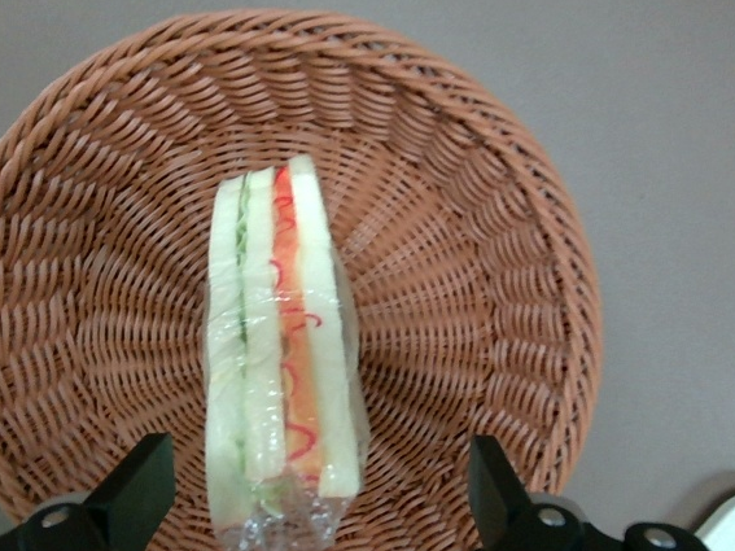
pixel (423, 196) observed depth (inches)	10
pixel (577, 305) or the sandwich at (283, 351) farther away	pixel (577, 305)
closest between pixel (677, 489) and pixel (408, 1)	pixel (408, 1)
